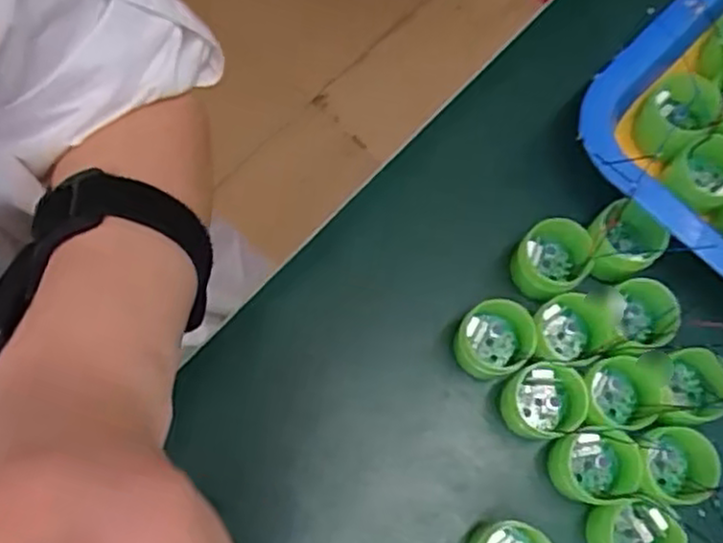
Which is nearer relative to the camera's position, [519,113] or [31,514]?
[31,514]

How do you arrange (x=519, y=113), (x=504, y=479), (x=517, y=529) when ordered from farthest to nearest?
(x=519, y=113) > (x=504, y=479) > (x=517, y=529)

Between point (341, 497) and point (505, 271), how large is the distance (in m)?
0.123

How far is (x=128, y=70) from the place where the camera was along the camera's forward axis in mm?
280

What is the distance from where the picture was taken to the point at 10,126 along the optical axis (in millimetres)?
277

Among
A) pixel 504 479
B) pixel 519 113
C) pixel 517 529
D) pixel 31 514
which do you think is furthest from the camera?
pixel 519 113

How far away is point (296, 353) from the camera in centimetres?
32.0

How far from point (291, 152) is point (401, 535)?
0.770 metres

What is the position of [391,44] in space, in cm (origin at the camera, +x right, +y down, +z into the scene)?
(4.1, -30.7, 99.2)

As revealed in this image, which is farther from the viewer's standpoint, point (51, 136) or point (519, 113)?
point (519, 113)

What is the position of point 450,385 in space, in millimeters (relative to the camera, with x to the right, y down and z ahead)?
(39, 50, 321)

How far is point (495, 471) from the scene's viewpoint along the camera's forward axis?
0.310 metres

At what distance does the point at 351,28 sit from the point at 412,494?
1045 mm

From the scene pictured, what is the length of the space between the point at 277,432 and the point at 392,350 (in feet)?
0.200

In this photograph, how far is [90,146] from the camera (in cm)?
29.3

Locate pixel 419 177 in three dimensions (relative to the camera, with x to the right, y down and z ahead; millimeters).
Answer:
(27, -44, 345)

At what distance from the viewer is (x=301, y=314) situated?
324mm

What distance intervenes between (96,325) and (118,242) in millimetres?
37

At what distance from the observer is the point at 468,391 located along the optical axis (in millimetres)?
320

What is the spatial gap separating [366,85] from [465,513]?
30.36 inches

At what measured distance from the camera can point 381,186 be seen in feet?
1.121

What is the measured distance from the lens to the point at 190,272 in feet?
0.851
